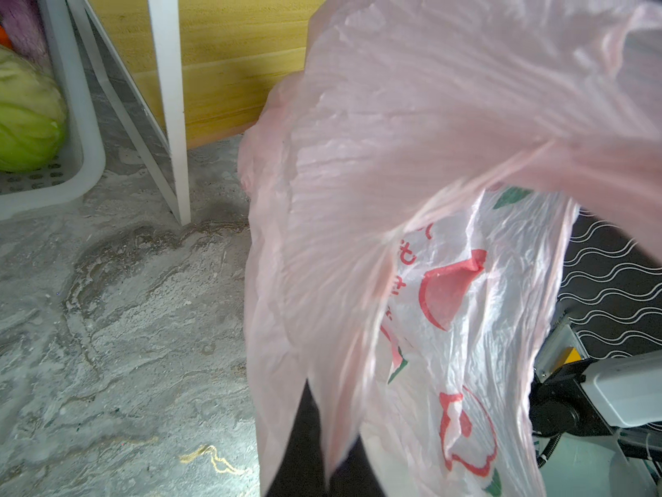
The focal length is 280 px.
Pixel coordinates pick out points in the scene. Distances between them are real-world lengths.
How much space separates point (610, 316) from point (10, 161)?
36.73 inches

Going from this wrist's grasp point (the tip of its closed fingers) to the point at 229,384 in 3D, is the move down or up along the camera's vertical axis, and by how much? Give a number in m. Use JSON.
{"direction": "down", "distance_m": 0.096}

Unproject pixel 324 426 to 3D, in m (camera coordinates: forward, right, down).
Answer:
(0.073, -0.002, 0.042)

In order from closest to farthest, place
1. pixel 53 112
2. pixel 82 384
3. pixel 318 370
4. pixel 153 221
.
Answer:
1. pixel 318 370
2. pixel 53 112
3. pixel 82 384
4. pixel 153 221

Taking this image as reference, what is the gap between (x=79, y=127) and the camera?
0.733 ft

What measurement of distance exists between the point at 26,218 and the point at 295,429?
365mm

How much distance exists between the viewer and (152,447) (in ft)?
0.907

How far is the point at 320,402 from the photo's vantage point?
3.12 inches

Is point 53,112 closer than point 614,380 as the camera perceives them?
Yes

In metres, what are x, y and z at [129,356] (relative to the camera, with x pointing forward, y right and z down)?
(0.285, -0.204, 0.102)

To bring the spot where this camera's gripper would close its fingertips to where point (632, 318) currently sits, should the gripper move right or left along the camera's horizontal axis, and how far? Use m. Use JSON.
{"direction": "right", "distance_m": 0.582}

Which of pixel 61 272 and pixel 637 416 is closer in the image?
pixel 61 272

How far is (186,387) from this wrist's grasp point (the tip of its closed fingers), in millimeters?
269

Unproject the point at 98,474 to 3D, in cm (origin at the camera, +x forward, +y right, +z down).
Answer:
(25.6, -20.7, 18.7)

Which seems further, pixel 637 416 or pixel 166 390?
pixel 637 416

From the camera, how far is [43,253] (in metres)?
0.274

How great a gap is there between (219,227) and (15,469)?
0.257 metres

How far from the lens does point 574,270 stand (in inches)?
23.46

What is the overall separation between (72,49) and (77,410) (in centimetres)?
30.4

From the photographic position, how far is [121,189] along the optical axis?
0.317 metres

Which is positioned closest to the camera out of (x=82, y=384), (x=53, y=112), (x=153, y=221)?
(x=53, y=112)

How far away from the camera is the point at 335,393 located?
7.7 centimetres

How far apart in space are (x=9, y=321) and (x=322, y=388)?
1.105ft

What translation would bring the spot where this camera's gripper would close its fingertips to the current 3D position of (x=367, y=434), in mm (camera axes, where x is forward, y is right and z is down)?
(71, 23, 55)

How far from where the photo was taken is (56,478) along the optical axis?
0.244m

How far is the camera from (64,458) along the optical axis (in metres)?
0.249

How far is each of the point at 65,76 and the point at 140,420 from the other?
0.303 meters
